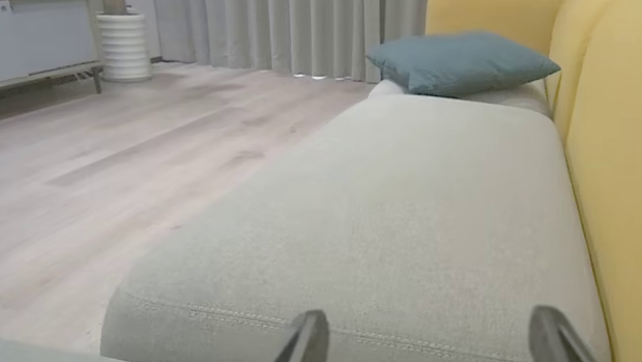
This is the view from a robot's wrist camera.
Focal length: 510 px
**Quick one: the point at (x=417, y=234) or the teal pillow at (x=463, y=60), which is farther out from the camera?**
I think the teal pillow at (x=463, y=60).

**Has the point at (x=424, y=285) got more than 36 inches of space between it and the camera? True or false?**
false

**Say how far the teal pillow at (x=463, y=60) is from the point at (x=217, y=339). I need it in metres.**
My estimate is 1.241 metres.

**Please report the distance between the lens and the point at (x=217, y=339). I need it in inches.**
20.7 inches or so.

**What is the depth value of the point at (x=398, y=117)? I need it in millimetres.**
Its depth is about 1183 millimetres.

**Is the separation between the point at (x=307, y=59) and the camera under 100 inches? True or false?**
false

